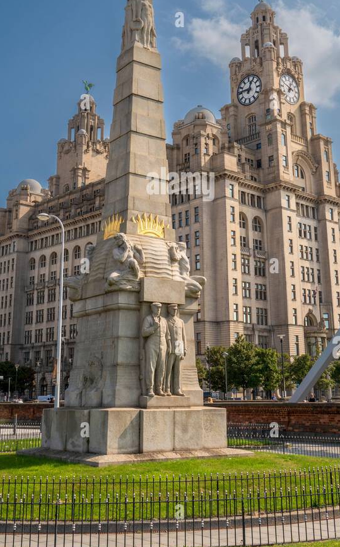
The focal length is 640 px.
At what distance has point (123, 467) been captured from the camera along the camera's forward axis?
15435 millimetres

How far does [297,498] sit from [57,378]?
2546 cm

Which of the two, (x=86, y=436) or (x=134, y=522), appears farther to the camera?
(x=86, y=436)

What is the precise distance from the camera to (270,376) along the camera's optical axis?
2898 inches

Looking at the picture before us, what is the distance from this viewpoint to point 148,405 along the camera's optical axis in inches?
684

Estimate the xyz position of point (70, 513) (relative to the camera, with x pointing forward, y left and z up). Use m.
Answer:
(12.23, 1.82, -4.36)

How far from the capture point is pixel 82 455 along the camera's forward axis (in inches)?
665

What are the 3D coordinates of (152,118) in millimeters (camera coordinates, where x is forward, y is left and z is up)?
(20906, 568, 5128)

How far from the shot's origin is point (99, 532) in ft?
36.2

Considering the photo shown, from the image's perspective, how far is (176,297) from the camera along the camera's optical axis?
18.5 metres

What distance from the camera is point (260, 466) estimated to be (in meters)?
16.2

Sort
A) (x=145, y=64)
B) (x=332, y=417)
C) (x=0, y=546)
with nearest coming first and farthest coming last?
(x=0, y=546) < (x=145, y=64) < (x=332, y=417)

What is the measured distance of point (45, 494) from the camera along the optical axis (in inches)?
525

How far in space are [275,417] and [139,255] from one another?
596 inches

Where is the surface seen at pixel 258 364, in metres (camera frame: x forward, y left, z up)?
(73.18, -9.95, -10.13)

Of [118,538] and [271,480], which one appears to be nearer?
[118,538]

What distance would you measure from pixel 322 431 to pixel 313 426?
1.72ft

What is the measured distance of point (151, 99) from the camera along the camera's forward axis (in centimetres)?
2105

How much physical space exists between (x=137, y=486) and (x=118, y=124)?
39.8 feet

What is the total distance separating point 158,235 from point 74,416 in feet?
19.2

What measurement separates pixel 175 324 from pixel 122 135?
261 inches

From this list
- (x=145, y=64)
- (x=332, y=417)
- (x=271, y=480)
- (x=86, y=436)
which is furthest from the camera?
(x=332, y=417)

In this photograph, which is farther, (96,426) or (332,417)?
(332,417)
